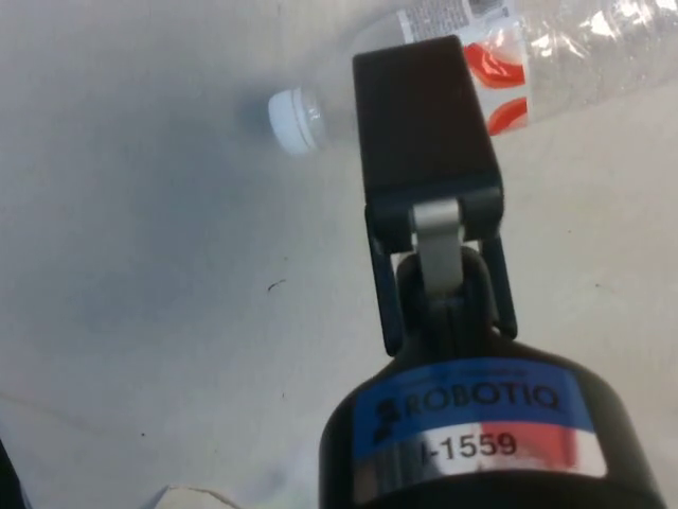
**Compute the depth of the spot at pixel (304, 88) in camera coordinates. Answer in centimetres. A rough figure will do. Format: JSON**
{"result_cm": 32}

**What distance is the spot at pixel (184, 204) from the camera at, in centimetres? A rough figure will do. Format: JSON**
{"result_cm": 40}

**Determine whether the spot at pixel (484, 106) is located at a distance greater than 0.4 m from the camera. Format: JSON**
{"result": false}

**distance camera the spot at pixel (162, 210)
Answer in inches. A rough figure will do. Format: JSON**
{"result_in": 16}

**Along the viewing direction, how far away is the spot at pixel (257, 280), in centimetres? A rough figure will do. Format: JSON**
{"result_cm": 44}

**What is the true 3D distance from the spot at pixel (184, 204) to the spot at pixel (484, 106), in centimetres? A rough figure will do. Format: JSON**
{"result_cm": 20}

